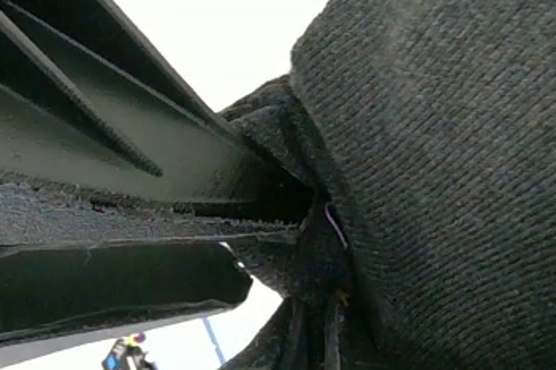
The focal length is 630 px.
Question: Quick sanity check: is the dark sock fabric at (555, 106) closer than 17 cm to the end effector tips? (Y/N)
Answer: Y

